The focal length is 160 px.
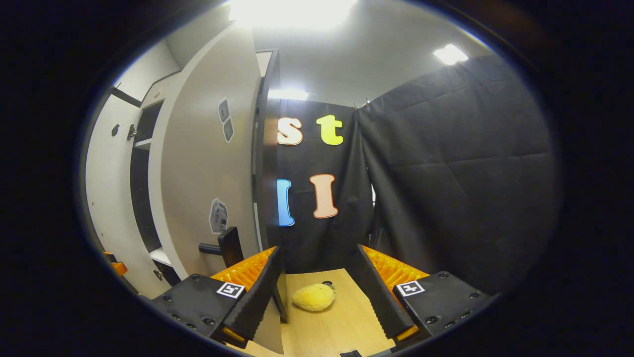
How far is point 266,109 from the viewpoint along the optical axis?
11.22 inches

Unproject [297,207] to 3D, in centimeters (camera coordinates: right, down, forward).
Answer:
(-11.9, 16.4, 90.4)

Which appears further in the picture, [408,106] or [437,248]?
[408,106]

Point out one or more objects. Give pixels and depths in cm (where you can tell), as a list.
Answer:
- dark handle (225, 246)
- yellow plush toy (313, 296): 47.3 cm
- wooden floor (342, 327)

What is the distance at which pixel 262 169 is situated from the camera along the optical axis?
0.285 metres

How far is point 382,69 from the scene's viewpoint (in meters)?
1.113

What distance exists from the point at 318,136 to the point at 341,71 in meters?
0.909

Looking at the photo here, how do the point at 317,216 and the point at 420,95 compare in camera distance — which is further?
the point at 317,216

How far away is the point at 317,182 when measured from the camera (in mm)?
967

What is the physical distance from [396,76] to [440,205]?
152.5cm

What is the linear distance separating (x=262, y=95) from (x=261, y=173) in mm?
197

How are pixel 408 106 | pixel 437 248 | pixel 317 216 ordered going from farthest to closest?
pixel 317 216 → pixel 408 106 → pixel 437 248

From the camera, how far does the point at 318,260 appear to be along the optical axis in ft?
2.998

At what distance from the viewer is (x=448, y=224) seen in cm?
48.8

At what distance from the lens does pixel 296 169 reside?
935mm

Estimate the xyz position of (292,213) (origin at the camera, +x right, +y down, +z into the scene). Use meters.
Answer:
(-0.147, 0.206, 0.889)

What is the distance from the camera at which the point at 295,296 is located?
18.77 inches

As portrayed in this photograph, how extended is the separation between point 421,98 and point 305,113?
2.536 feet
